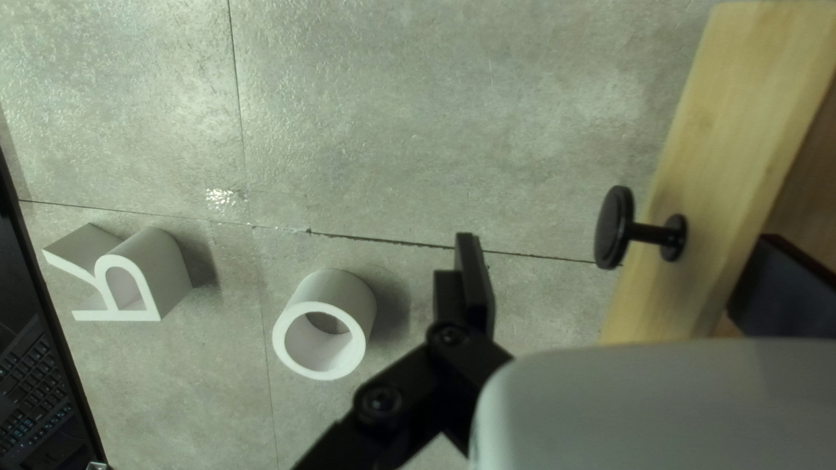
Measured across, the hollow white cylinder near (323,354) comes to 0.057 m.
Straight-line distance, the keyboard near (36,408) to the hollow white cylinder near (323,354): 0.626 m.
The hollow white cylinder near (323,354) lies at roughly 0.332 m from the camera.
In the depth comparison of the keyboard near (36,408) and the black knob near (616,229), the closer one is the black knob.
